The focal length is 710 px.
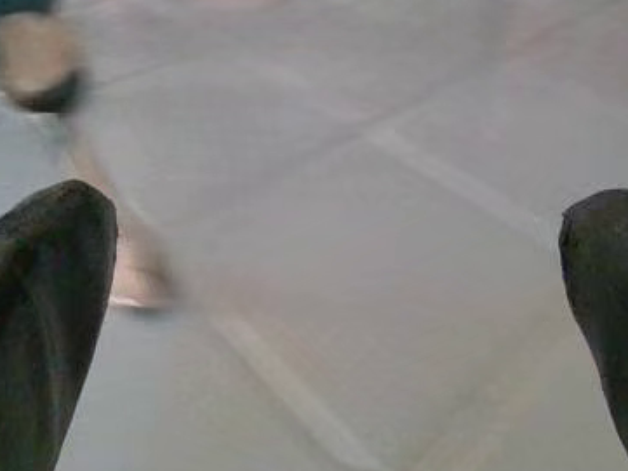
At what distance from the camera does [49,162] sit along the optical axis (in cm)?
24.6

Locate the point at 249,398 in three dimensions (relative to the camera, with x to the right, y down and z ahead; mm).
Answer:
(-15, 37, 164)

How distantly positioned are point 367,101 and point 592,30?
7.07 inches

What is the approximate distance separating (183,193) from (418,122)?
108 millimetres

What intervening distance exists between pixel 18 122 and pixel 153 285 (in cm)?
12.3

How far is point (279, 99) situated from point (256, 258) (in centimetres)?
11.5

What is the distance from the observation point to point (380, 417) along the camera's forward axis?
16.2 centimetres

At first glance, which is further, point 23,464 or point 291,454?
point 291,454

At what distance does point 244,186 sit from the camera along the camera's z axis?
0.242 m

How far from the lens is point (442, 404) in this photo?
16.6 centimetres

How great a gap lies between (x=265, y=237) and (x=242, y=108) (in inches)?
3.76

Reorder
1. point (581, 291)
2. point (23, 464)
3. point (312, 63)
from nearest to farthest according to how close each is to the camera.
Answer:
point (23, 464) < point (581, 291) < point (312, 63)

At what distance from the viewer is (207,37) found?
0.367 m

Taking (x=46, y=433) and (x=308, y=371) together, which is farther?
(x=308, y=371)

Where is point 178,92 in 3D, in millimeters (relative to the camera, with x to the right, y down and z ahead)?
(-60, -64, 305)

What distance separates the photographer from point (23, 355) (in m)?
0.070

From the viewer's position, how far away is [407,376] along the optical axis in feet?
0.567

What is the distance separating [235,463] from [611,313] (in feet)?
0.289

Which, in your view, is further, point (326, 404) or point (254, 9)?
point (254, 9)

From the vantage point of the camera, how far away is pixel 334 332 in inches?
7.23

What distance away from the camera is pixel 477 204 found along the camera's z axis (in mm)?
240

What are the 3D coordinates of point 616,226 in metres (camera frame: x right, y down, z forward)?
(0.038, -0.001, 0.089)

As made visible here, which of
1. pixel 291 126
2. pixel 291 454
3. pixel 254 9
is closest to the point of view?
pixel 291 454
